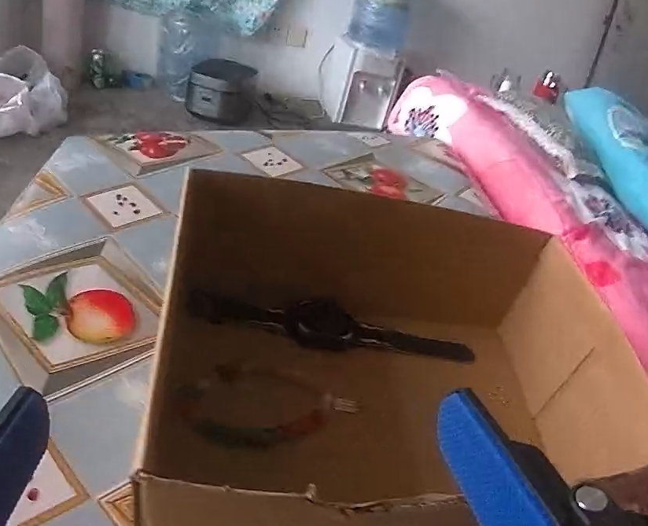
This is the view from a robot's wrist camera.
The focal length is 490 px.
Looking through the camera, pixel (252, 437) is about 28 centimetres away.
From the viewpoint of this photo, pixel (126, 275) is 37 centimetres away.
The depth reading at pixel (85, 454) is 24 centimetres.
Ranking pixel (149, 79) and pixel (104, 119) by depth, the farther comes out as pixel (149, 79).
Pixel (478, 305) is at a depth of 42 centimetres.
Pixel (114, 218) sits 42 centimetres from the camera.
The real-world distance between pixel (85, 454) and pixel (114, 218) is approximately 24 centimetres.
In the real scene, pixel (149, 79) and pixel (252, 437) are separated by 200 centimetres, point to point.
